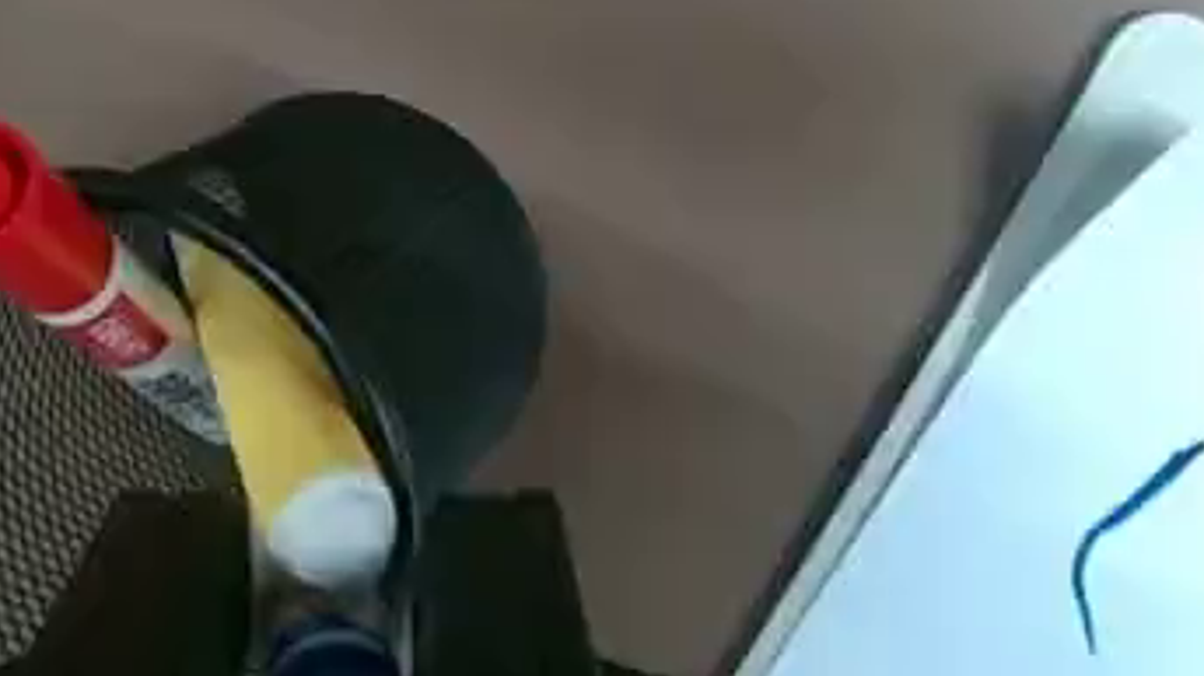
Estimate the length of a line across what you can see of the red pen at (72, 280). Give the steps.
Actual span ≈ 1.4 cm
Edge pixels: (43, 321), (111, 228)
Span in pixels = √((111 - 43)² + (321 - 228)²) = 115 px
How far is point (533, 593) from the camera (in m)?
0.12
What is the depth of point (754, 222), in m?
0.25
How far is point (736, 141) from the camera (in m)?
0.25
